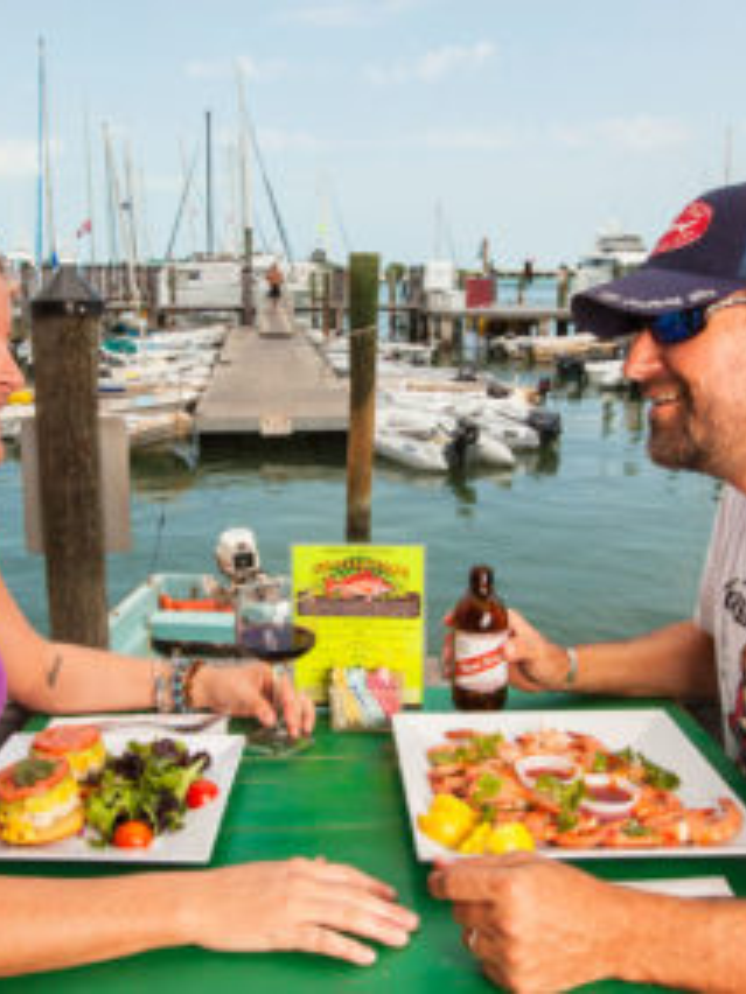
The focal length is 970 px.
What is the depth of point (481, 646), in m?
2.125
